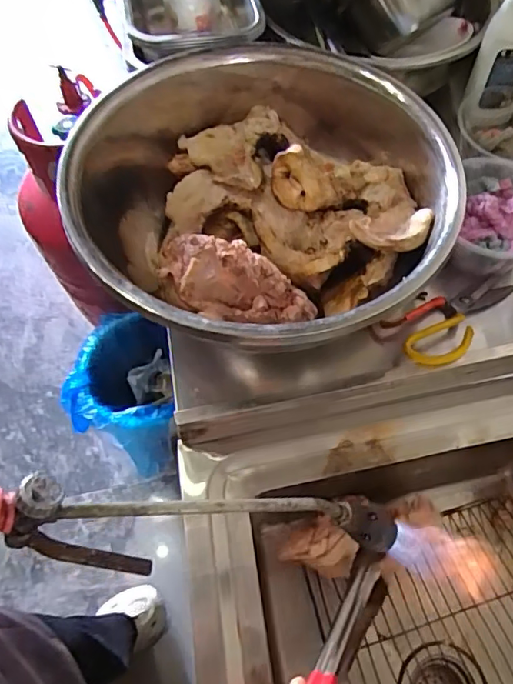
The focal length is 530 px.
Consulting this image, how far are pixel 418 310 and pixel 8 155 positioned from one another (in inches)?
82.90

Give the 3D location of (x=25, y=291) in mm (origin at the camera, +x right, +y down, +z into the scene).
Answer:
(-724, -170, 1814)

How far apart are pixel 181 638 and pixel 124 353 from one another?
640 millimetres

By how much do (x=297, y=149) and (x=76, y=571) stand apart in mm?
1162

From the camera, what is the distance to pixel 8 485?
1464 mm

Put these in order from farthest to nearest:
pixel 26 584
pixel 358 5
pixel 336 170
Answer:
1. pixel 26 584
2. pixel 358 5
3. pixel 336 170

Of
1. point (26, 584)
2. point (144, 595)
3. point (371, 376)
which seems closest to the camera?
point (371, 376)

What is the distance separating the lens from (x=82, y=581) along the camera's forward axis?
1.350m

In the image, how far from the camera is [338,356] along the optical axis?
0.672 metres

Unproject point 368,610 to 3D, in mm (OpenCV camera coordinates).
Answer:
(129, 302, 615)

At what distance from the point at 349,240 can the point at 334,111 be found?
320mm

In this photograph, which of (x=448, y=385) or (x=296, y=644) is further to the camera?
(x=296, y=644)

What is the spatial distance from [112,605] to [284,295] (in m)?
0.976

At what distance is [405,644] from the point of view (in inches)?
28.00

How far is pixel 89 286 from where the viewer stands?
1.281m

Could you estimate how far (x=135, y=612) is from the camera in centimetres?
121.3

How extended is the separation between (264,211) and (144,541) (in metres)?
0.986

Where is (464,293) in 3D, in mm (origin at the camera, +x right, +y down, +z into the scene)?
(265, -62, 648)

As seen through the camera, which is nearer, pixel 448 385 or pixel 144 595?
pixel 448 385

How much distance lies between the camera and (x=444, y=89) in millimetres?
863

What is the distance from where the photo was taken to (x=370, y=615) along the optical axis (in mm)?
611

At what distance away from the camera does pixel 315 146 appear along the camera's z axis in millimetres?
778

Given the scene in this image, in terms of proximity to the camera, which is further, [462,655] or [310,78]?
[310,78]
